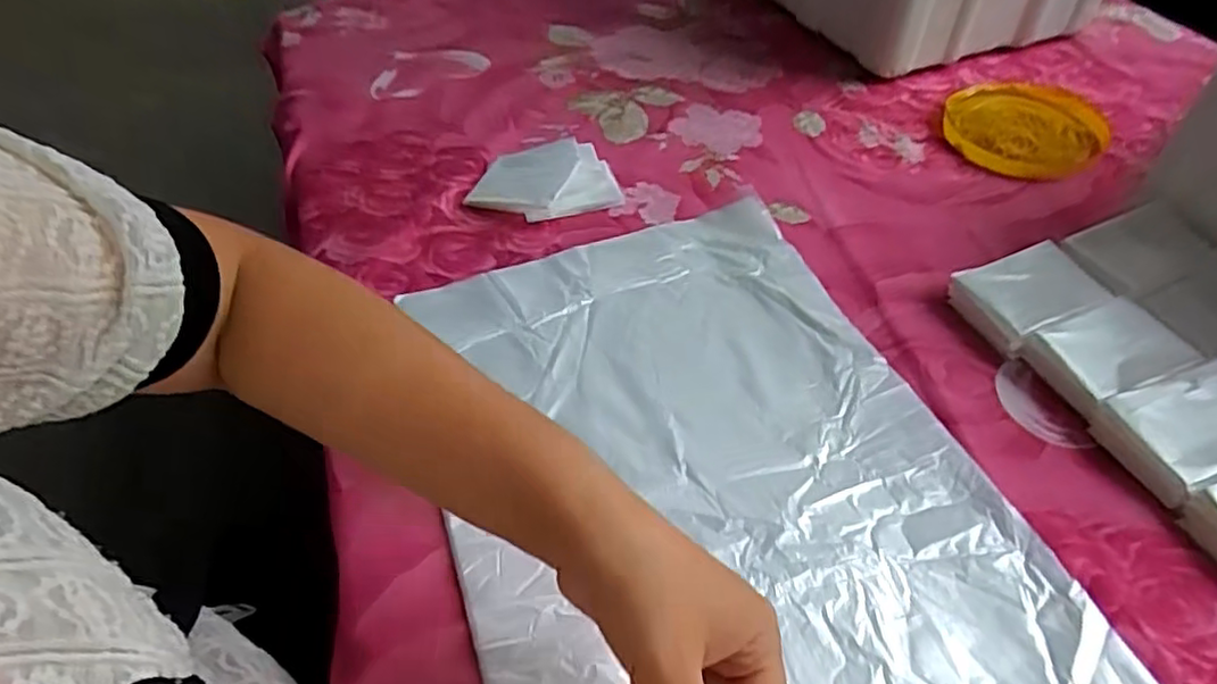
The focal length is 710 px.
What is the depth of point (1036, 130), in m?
0.62
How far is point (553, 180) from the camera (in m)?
0.62
